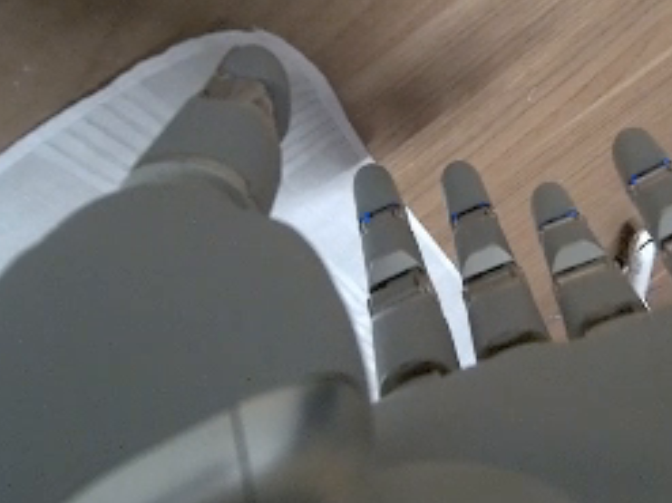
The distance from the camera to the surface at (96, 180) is 17.9 centimetres.
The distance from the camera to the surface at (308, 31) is 17.0 centimetres.
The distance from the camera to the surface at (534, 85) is 23.4 centimetres.
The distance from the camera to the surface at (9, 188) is 17.1 centimetres.
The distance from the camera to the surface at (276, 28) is 16.5 centimetres.
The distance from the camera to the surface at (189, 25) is 15.4 centimetres.
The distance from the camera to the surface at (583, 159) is 30.0 centimetres.
